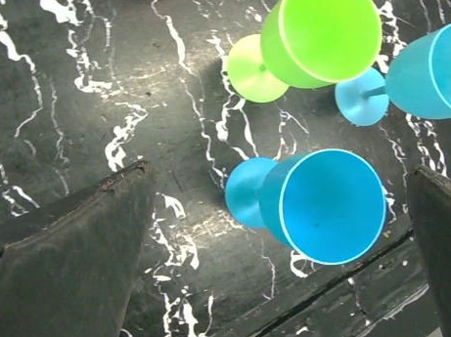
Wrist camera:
Compared with the jaws, the green cup is off to the right.
Looking down the gripper's axis, the fingertips are behind the green cup by 0.21 m.
